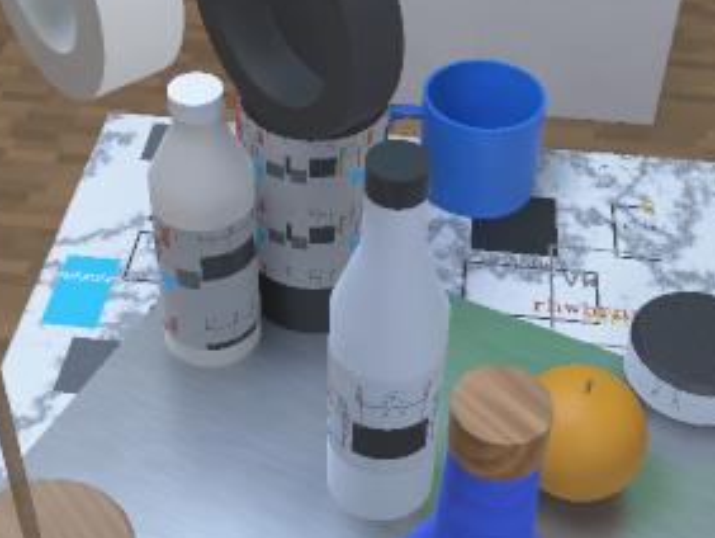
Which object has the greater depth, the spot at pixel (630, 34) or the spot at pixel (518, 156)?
spot at pixel (630, 34)
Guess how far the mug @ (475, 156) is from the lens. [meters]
0.844
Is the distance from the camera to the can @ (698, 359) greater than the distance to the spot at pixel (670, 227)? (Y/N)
N
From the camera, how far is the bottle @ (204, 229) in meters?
0.697
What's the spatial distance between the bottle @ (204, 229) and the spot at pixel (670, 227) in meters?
0.357
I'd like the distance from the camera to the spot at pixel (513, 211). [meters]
0.888
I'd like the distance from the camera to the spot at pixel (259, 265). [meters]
0.777
